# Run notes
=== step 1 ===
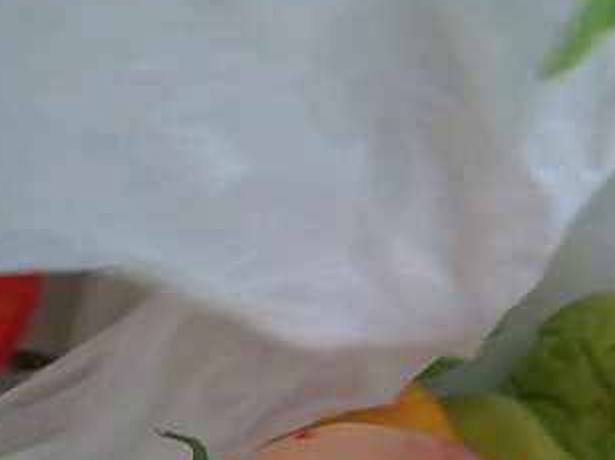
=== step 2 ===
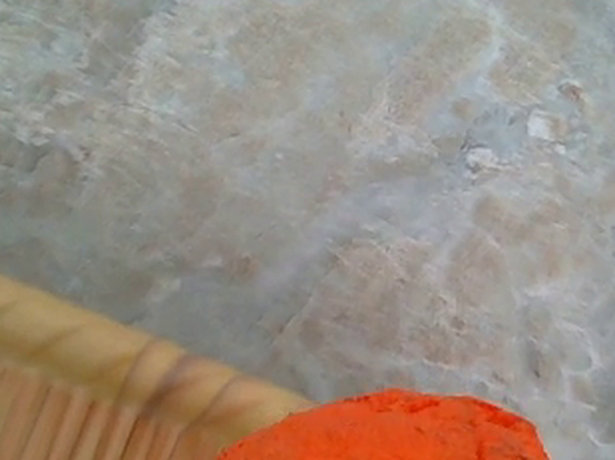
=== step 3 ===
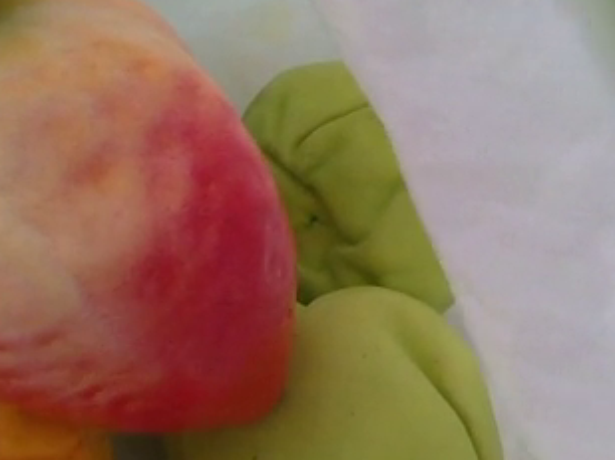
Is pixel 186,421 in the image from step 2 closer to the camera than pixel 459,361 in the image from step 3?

Yes

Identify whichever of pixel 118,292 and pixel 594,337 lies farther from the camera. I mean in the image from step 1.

pixel 594,337

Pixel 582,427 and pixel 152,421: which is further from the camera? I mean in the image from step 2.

pixel 582,427

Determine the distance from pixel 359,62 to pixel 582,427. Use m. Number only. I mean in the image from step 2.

0.085

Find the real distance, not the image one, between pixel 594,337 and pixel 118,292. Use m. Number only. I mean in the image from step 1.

0.134

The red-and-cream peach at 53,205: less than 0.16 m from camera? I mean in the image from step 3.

Yes

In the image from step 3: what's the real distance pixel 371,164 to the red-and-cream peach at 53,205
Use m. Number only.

0.094

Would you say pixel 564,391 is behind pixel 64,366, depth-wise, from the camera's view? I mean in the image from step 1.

Yes

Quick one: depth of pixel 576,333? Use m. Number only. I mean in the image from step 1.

0.225

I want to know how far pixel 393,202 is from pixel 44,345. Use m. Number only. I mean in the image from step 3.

0.093

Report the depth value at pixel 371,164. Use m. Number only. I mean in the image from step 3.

0.169

